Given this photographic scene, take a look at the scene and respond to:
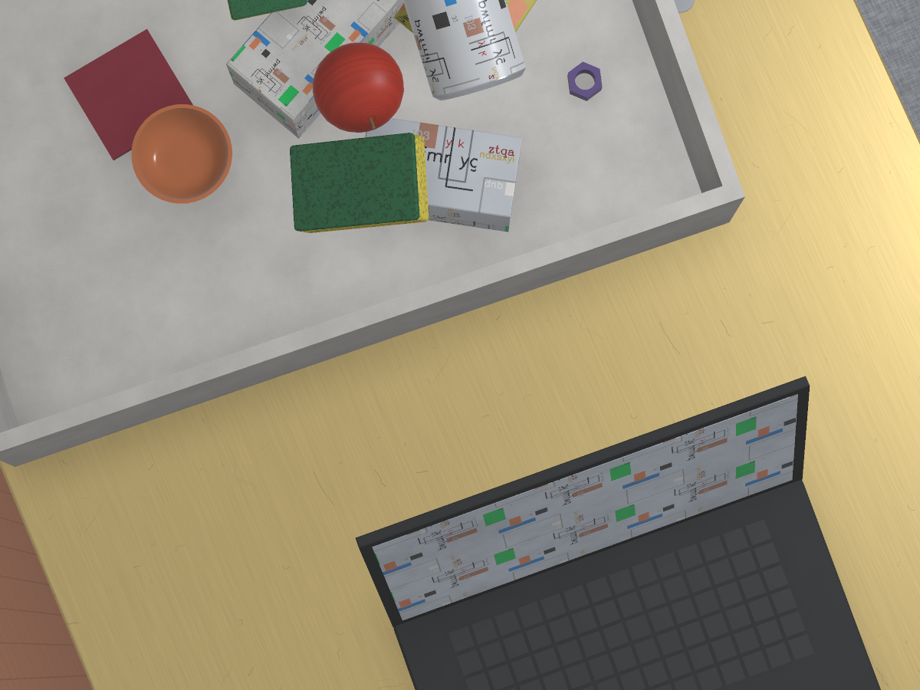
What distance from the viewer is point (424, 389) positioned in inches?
83.58

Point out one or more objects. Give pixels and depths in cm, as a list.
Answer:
- tile [126,90]: 214.3 cm
- laptop [632,569]: 209.4 cm

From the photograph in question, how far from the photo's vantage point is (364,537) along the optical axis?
1899 mm

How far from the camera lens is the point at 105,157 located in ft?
7.027

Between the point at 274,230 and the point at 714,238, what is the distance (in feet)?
1.153

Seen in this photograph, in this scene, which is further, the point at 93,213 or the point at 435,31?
the point at 93,213

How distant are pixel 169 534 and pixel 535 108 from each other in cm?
44.8

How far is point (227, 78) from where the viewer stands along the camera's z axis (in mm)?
2149

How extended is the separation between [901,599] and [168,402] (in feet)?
1.948

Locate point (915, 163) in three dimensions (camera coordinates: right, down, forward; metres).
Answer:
(0.365, -0.145, 2.144)

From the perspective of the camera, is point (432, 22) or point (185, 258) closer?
point (432, 22)

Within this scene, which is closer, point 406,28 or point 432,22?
point 432,22

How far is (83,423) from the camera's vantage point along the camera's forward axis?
2.004 m

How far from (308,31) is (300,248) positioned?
17.6 cm

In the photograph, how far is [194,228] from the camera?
213.5 cm

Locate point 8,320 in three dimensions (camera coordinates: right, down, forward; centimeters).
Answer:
(-35.9, -1.9, 212.7)

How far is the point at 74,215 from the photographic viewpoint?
2136mm

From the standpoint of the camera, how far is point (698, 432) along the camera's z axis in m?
1.918
